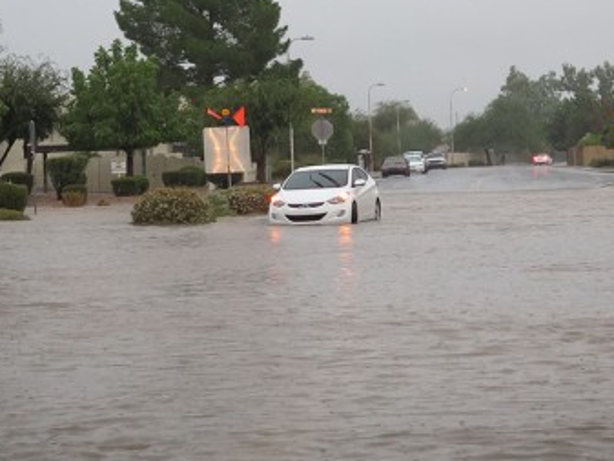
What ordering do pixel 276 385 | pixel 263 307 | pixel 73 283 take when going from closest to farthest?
1. pixel 276 385
2. pixel 263 307
3. pixel 73 283

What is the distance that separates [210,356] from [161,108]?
54.5 metres

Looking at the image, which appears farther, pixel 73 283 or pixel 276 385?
pixel 73 283

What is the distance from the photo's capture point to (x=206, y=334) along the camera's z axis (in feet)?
43.1

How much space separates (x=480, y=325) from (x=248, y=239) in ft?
48.3

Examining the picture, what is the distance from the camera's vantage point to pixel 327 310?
14.9 m

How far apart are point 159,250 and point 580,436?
18.1 metres

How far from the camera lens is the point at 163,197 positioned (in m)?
36.2

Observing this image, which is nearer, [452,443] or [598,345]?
[452,443]

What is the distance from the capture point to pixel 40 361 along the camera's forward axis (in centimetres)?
1165

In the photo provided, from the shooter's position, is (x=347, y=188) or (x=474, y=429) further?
(x=347, y=188)

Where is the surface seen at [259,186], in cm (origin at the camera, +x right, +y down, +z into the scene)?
(-142, -131, 4110)

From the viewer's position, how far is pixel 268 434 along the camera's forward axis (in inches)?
326

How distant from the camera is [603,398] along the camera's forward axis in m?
9.30

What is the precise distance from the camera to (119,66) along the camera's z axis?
6505 centimetres

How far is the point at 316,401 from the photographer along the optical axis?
30.7ft

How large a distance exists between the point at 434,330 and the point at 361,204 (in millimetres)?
20011

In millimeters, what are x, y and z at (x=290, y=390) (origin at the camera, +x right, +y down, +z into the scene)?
(-118, 1141, 9840)

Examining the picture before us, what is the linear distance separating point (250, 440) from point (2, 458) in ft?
4.70

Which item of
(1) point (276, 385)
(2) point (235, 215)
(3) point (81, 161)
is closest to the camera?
(1) point (276, 385)

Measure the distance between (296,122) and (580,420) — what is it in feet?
211

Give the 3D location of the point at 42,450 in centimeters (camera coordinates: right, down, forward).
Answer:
(-153, 127, 797)

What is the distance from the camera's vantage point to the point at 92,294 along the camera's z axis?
1754cm
